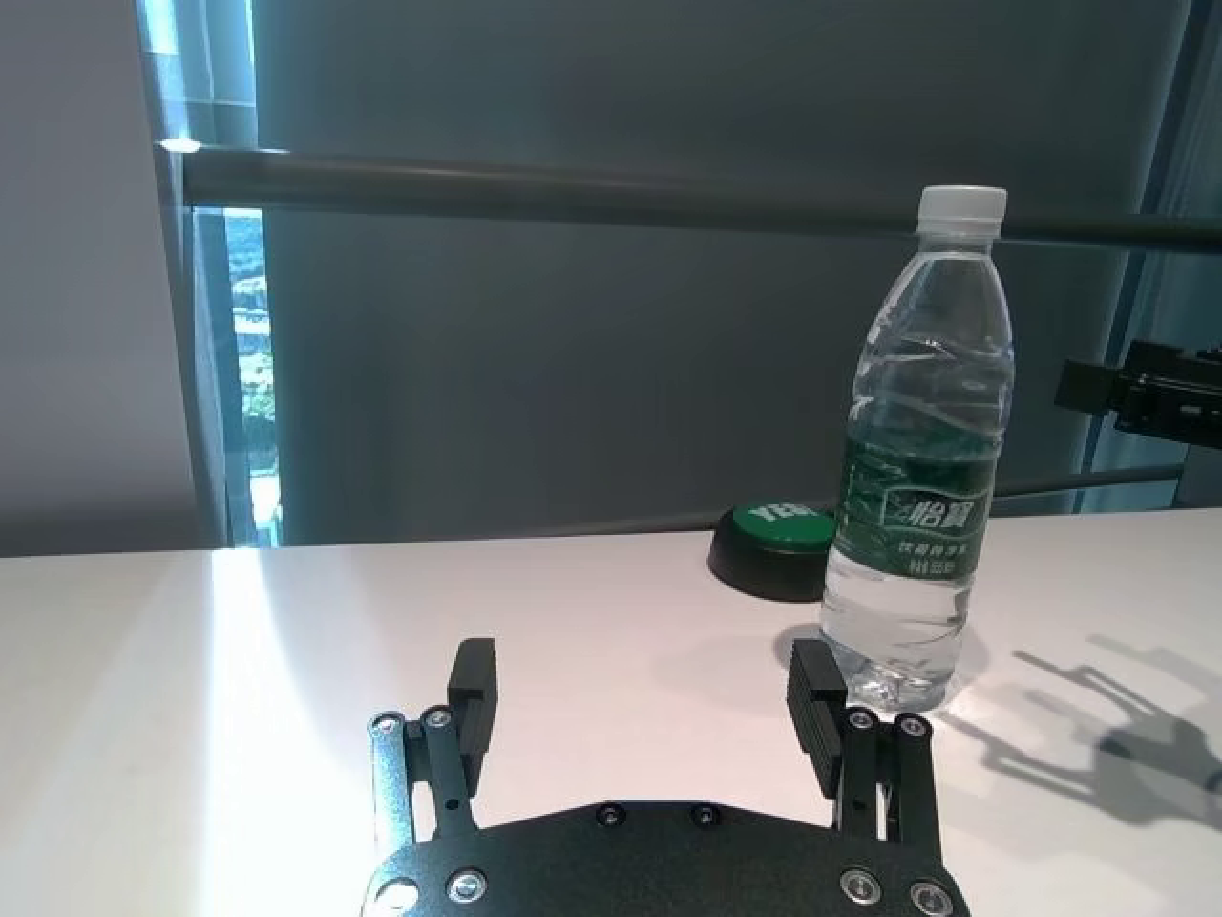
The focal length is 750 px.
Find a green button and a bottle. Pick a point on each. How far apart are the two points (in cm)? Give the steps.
Green button: at (795, 526), depth ≈ 44.7 cm
Bottle: at (936, 367), depth ≈ 28.7 cm
Difference across the image ≈ 7.7 cm
Depth difference = 44.7 − 28.7 = 16.0 cm
Straight-line distance = √(difference across the image² + depth difference²) = √(7.7² + 16.0²) = 17.8 cm
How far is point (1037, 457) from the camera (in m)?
1.299
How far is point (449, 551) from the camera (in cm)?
47.0
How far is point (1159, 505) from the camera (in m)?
1.190
